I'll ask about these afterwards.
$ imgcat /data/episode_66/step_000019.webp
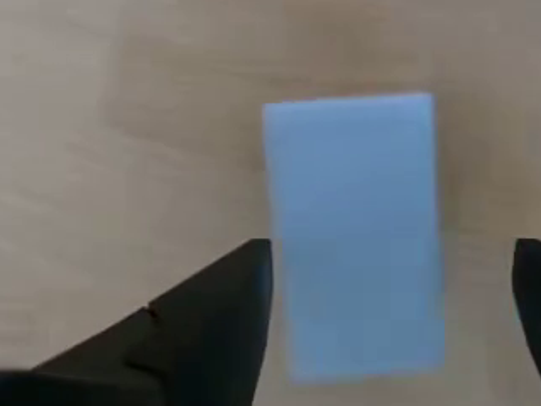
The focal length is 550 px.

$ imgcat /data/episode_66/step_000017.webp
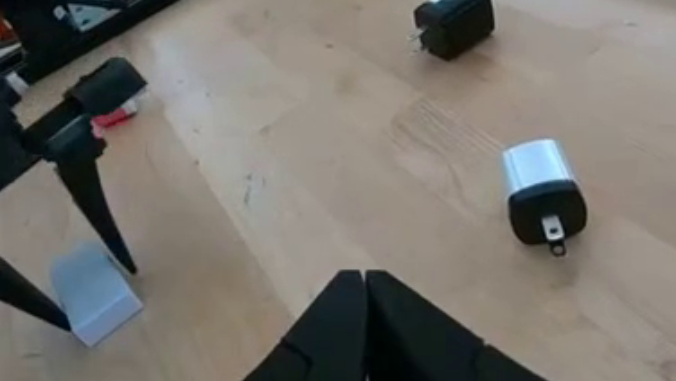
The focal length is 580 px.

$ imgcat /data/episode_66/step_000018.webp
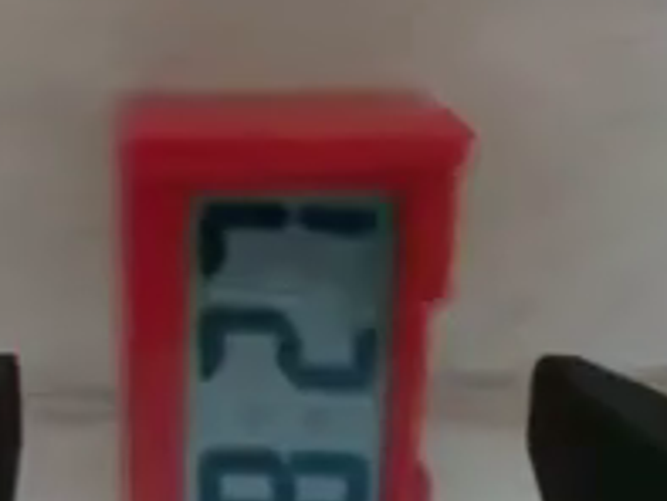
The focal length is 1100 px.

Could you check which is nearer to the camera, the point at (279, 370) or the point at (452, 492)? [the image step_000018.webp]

the point at (279, 370)

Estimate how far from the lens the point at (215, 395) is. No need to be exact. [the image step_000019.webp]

3 in

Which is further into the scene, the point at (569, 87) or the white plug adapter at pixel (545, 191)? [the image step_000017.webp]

the point at (569, 87)

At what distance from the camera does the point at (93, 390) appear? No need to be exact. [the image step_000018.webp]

5 in

